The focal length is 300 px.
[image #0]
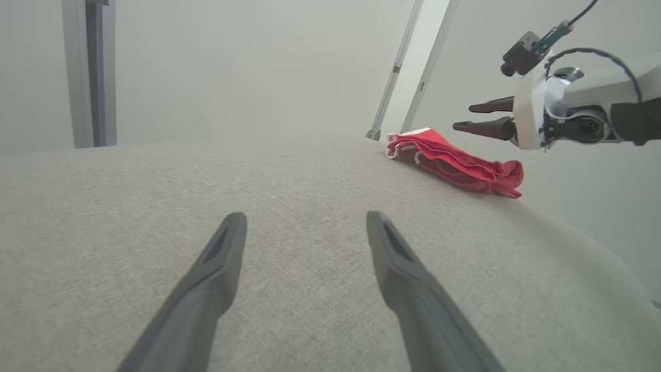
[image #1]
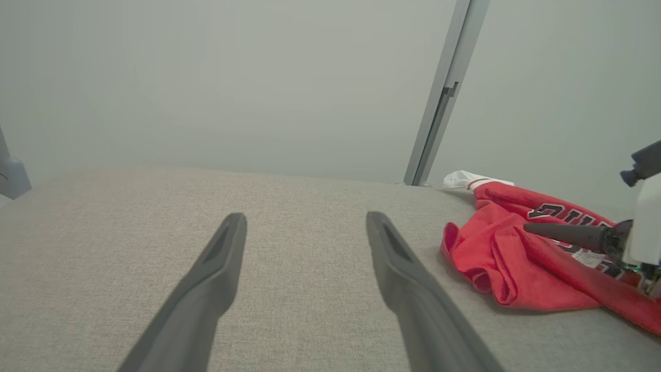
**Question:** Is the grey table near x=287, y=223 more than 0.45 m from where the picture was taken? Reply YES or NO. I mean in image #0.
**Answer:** NO

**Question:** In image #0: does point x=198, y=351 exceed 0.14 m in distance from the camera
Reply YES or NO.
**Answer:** NO

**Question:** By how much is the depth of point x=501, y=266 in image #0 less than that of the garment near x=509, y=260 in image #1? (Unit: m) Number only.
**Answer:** 0.060

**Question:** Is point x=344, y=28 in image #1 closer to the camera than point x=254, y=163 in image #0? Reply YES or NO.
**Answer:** NO

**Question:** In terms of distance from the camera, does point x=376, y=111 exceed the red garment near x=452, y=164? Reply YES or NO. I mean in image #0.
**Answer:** YES

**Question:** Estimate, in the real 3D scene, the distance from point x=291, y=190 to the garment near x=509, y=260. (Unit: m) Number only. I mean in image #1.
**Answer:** 0.262

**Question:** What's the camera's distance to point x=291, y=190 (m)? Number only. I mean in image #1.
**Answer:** 0.421

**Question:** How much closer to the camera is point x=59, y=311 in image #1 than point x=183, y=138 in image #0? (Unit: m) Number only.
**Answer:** 0.419

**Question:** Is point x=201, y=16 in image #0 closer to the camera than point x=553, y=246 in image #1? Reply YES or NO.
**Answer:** NO

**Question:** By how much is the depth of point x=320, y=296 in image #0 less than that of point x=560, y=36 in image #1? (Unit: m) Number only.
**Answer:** 0.538

